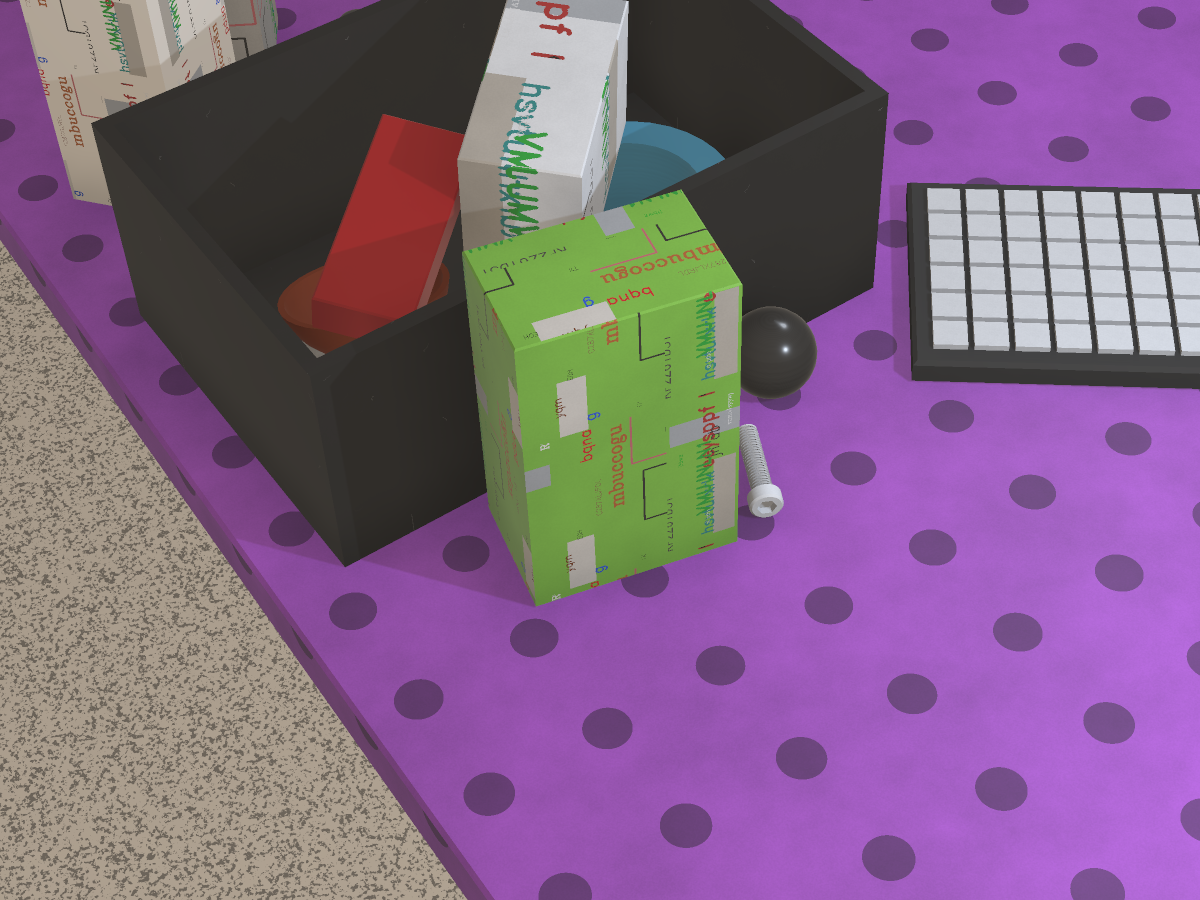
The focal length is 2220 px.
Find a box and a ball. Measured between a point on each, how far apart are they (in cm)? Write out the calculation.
Box: pixel (608, 393), depth ≈ 87.9 cm
Ball: pixel (775, 352), depth ≈ 100.6 cm
Gap in the image plane ≈ 7.9 cm
Depth gap = 100.6 − 87.9 = 12.7 cm
Distance = √(gap in the image plane² + depth gap²) = √(7.9² + 12.7²) = 15.0 cm
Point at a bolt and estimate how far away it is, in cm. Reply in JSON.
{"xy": [758, 475], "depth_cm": 98.9}
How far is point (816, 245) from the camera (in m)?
1.037
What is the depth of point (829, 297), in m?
1.069
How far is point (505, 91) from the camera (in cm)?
98.1
